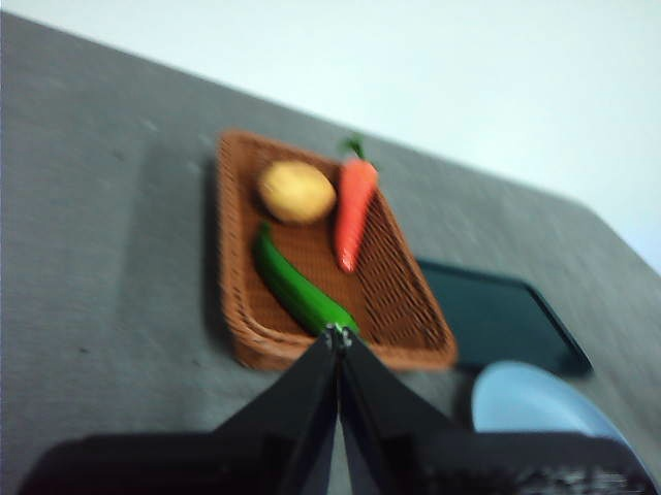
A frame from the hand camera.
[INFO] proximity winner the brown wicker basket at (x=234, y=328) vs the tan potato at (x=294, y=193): the brown wicker basket
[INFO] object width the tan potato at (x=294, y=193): 7.7 cm
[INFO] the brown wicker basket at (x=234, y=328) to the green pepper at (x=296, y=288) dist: 9.8 cm
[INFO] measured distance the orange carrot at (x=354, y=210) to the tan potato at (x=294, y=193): 7.5 cm
